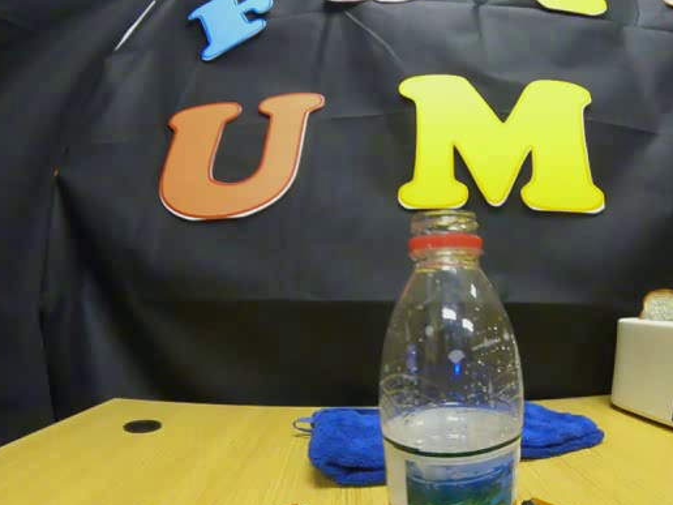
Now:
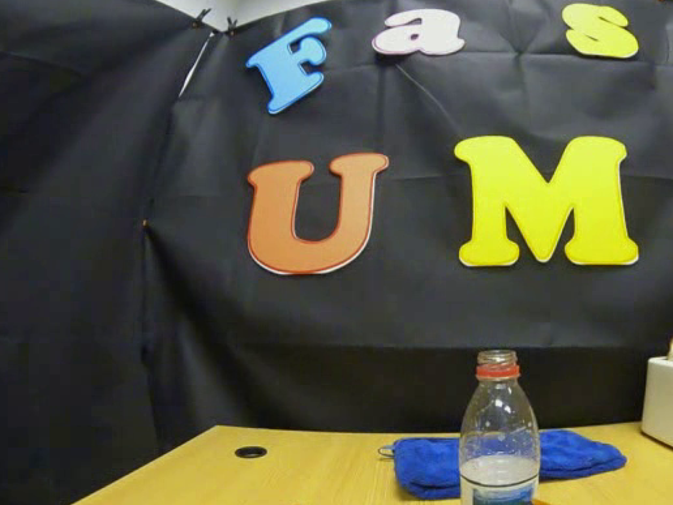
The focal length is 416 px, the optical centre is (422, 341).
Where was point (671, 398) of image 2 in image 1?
[649, 362]
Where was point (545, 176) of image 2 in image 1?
[500, 116]
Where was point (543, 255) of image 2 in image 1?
[495, 198]
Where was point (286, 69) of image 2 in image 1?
[228, 19]
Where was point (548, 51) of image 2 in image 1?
[510, 4]
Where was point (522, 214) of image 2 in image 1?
[472, 154]
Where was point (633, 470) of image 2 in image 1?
[612, 447]
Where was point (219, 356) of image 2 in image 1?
[122, 319]
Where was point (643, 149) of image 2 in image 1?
[609, 98]
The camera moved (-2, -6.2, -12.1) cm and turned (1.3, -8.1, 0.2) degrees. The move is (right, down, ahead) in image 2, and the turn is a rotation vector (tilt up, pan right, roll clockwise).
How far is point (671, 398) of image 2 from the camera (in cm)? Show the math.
Match in image 1: (649, 362)
Lens distortion: too large to triangulate
Depth ≈ 60.5 cm
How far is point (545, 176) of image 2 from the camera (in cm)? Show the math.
Match in image 1: (500, 116)
Lens distortion: too large to triangulate
Depth ≈ 71.1 cm
